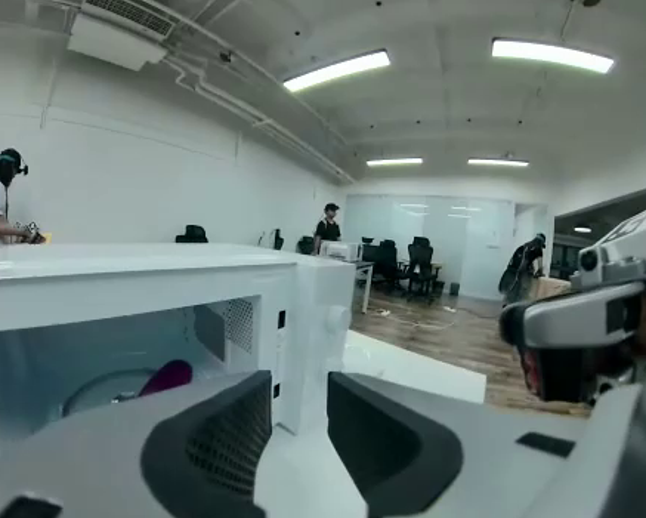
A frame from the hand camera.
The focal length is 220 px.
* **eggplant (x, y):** (x=167, y=373)
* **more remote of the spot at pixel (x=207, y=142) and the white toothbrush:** no white toothbrush in view
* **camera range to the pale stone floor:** no pale stone floor visible
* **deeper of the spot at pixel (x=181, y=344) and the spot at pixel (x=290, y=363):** the spot at pixel (x=181, y=344)
